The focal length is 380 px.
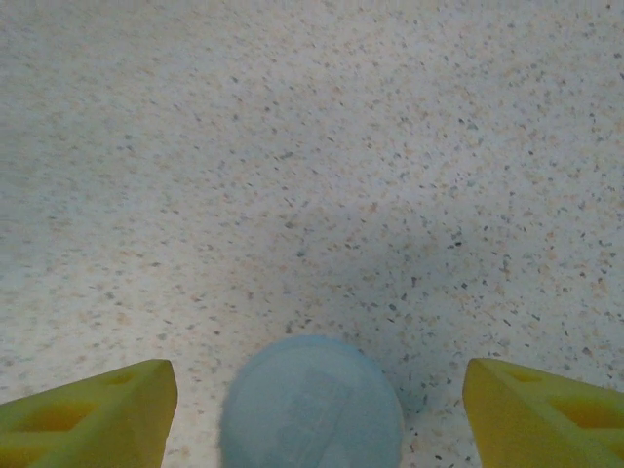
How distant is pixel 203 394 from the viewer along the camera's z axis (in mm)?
168

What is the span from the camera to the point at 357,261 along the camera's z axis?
182 mm

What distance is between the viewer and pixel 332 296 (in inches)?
6.98

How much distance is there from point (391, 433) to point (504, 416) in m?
0.02

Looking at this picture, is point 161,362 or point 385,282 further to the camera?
point 385,282

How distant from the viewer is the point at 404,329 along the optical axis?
6.53 inches

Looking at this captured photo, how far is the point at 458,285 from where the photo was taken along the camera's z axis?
170 millimetres

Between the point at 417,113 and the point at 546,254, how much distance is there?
10.0 centimetres

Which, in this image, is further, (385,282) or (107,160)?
(107,160)

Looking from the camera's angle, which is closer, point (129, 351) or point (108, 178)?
point (129, 351)

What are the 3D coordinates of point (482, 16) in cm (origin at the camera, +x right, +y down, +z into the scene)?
(10.6, -13.9, 23.6)

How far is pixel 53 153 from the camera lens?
0.25 m

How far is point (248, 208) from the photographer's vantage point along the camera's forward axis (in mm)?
206

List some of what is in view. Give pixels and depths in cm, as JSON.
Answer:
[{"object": "white-capped orange plastic bottle", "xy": [310, 404], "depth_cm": 8.1}]

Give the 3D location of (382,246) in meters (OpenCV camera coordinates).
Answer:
(0.033, 0.004, 0.184)

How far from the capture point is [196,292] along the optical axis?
19.0 cm

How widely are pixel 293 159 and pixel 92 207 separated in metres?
0.12

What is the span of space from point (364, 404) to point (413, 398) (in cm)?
8.5
